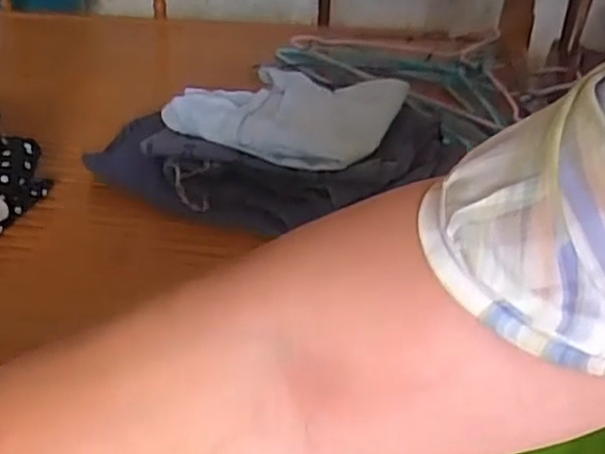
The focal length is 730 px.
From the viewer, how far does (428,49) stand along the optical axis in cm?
101.3

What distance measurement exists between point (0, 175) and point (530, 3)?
0.855 meters

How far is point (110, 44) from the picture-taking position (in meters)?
1.092

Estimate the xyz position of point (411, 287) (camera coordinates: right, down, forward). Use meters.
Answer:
(0.032, 0.018, 0.215)

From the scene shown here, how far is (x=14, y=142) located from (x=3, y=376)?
0.471 metres

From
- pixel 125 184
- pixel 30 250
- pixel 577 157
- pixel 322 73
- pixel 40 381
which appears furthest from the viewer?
pixel 322 73

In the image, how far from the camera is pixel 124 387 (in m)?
0.232

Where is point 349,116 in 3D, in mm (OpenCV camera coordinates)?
(44, -106, 696)

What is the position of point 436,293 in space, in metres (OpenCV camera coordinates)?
(0.039, 0.019, 0.212)

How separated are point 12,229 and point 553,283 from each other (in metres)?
0.534

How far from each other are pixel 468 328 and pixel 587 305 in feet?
0.104

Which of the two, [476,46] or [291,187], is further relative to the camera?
[476,46]

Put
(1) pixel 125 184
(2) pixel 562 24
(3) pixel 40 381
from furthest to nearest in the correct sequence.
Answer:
(2) pixel 562 24
(1) pixel 125 184
(3) pixel 40 381

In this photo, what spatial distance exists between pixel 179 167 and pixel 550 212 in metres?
0.491

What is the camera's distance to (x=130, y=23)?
3.551 ft

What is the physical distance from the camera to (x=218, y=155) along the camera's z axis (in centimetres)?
65.3

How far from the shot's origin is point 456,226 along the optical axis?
0.206 m

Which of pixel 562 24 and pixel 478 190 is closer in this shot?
pixel 478 190

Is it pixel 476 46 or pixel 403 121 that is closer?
pixel 403 121

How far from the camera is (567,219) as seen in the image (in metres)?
0.193

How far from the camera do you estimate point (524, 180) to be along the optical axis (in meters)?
0.199

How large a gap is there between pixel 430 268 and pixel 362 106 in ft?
1.671

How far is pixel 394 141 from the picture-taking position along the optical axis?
2.270 feet
